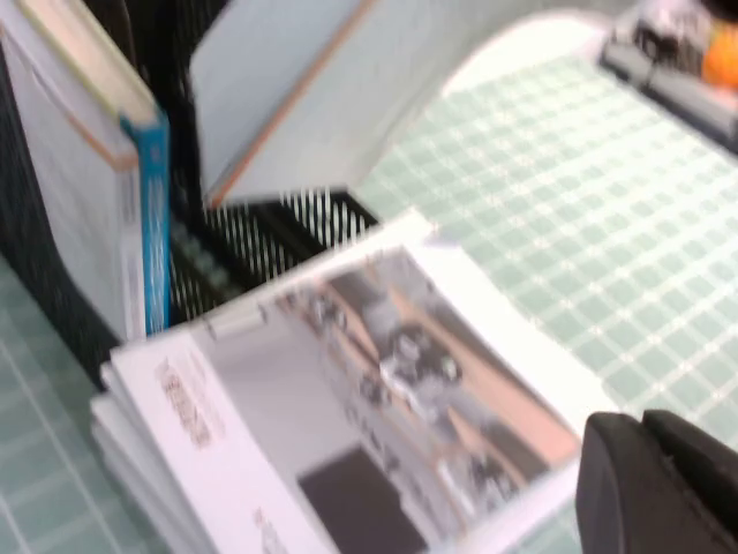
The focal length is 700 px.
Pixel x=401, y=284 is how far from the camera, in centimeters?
About 53.1 cm.

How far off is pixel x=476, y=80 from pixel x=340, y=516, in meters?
That's roughly 0.715 m.

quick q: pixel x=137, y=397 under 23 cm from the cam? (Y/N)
N

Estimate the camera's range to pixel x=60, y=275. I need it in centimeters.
It's 50.8 cm away.

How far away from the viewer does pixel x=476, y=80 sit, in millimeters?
About 965 mm.

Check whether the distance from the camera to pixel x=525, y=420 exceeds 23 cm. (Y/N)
Y

